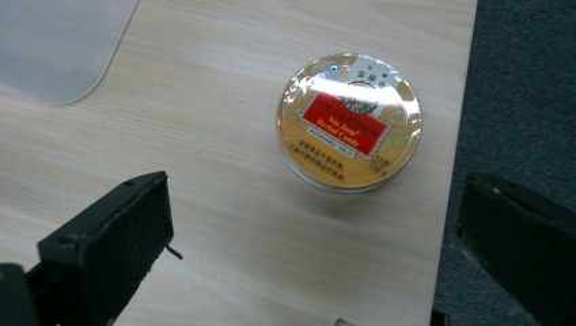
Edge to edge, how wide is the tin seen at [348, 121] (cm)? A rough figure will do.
7 centimeters
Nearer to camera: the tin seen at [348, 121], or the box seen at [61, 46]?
the tin
